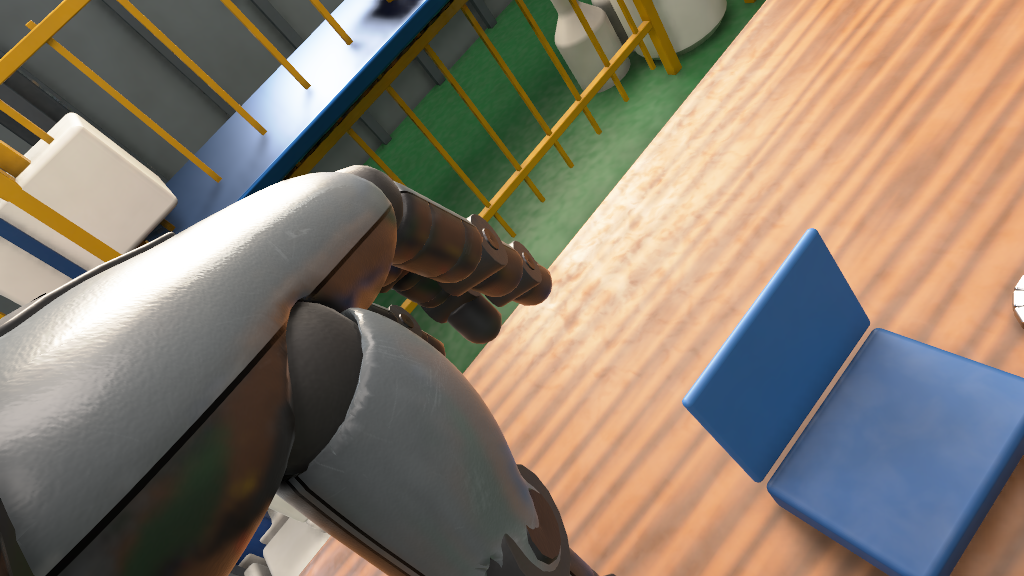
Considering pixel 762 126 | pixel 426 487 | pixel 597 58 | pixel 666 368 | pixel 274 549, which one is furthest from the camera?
pixel 597 58

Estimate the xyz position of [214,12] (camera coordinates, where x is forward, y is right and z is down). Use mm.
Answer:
(3281, -1552, -1437)

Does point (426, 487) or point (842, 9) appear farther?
point (842, 9)

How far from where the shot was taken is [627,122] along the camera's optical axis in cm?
272.6

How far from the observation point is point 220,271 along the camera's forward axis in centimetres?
8.0

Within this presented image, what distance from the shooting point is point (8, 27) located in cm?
284.1

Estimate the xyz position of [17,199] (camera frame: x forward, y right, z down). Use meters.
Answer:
(1.515, -1.191, -0.213)

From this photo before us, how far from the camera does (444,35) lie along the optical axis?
4.05m

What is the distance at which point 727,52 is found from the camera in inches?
47.03

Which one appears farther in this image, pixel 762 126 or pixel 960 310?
pixel 762 126

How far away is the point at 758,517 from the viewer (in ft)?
2.25

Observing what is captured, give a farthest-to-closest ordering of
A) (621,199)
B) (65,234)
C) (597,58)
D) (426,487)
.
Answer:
(597,58) > (65,234) > (621,199) > (426,487)

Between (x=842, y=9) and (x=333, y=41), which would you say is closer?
(x=842, y=9)

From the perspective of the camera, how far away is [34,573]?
51 millimetres

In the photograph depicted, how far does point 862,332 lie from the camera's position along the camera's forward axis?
0.68 m

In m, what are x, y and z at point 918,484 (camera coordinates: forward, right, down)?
(0.578, 0.374, 0.181)

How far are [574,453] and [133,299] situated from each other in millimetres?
830

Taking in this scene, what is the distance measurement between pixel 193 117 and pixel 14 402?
3825 mm

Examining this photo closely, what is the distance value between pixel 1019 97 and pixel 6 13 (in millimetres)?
3683

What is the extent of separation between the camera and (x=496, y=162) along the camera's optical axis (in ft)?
10.26

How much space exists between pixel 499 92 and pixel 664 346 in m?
2.94

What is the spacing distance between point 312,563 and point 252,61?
317.2cm

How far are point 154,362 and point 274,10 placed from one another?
3.84 m
